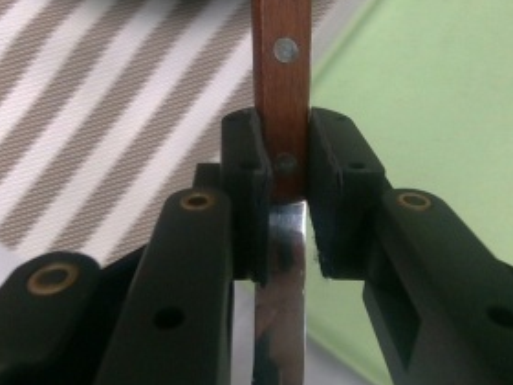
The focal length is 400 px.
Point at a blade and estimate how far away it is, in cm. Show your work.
Position in the image: (279, 312)
Edge pixels: (257, 301), (303, 302)
Size in the image = √((303 − 257)² + (302 − 301)²) = 46 px
Real size ≈ 1.2 cm
Distance from the camera = focal length × real size / size in the image = 400 × 1.2 / 46 = 10.4 cm
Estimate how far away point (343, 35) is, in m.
0.176
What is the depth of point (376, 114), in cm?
18.1
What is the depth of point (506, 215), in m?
0.184
